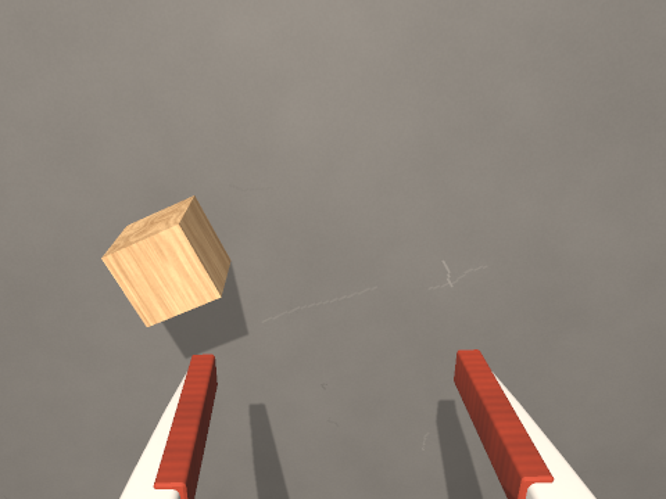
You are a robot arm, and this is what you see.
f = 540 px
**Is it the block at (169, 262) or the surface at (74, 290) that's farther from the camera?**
surface at (74, 290)

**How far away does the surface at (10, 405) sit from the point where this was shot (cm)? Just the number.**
19.5

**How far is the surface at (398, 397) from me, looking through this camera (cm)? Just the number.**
20.2

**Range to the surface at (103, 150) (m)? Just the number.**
0.158

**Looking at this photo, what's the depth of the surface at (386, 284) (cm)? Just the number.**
18.3

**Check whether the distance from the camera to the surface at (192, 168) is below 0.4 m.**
yep

